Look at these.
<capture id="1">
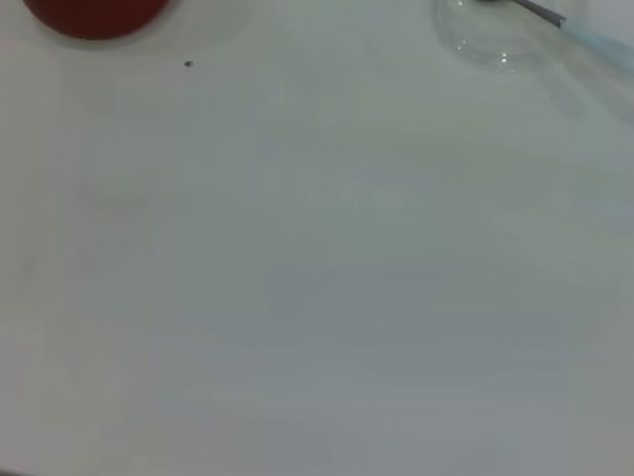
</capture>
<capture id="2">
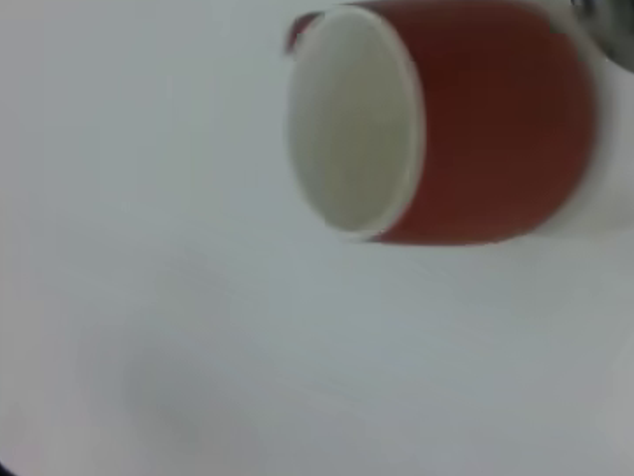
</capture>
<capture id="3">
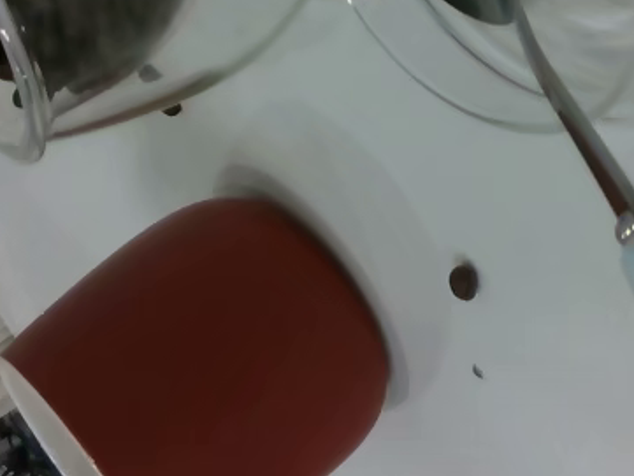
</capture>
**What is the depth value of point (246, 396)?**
0.288 m

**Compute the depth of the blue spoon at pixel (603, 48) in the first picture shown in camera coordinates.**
0.560 m

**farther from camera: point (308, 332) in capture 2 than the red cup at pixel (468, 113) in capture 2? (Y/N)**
Y

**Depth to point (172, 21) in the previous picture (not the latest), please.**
0.630 m

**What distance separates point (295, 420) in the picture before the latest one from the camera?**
0.564 m

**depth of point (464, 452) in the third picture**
0.318 m

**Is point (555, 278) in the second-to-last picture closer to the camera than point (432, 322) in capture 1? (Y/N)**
Y

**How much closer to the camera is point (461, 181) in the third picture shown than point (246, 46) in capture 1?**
0.357 m

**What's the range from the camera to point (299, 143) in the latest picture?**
0.287 m

